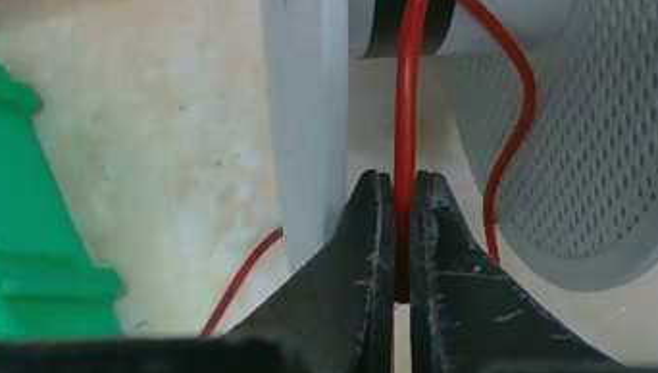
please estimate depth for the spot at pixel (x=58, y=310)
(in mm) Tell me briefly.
The spot at pixel (x=58, y=310) sits 289 millimeters from the camera.
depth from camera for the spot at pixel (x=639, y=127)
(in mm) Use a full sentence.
Along the camera's viewing axis, the spot at pixel (x=639, y=127) is 152 millimeters out.
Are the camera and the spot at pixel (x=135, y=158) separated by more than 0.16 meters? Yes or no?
yes
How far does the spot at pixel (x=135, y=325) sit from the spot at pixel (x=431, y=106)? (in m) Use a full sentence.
In the real scene, the spot at pixel (x=431, y=106) and the spot at pixel (x=135, y=325) are separated by 0.14 meters, point to point.
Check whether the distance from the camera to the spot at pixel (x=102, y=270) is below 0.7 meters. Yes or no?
yes
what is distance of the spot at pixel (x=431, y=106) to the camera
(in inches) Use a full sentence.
Along the camera's viewing axis, the spot at pixel (x=431, y=106) is 12 inches out.
